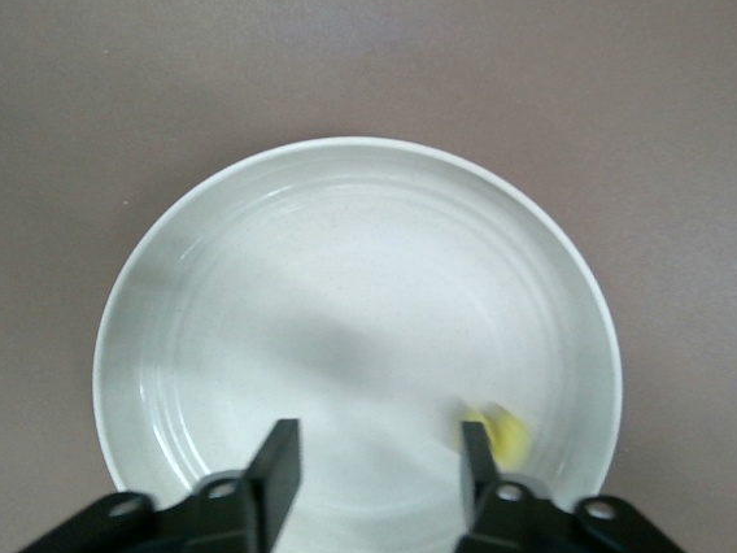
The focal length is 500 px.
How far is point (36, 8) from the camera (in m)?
0.188
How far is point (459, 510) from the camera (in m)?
0.216
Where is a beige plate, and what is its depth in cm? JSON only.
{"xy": [258, 213], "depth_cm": 19.2}
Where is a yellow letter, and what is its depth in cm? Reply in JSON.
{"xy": [502, 438], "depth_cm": 21.0}
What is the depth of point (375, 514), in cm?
22.0
